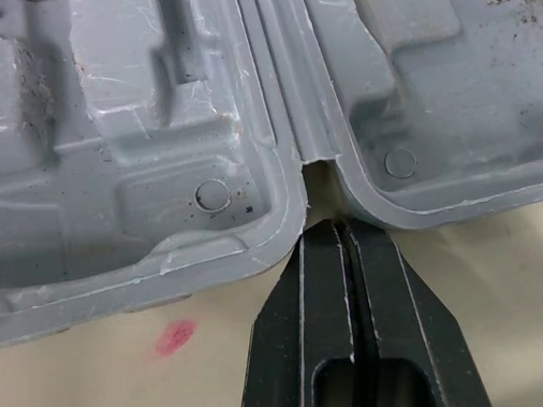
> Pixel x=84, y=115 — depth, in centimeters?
I'd estimate 10.8 cm.
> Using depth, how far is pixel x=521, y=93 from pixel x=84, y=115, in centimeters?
Close to 12.0 cm.
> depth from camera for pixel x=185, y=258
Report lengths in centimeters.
About 7.7 cm.
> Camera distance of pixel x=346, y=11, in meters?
It's about 0.100 m away.
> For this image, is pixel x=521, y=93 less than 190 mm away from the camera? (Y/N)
Y
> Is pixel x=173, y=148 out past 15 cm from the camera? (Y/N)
N
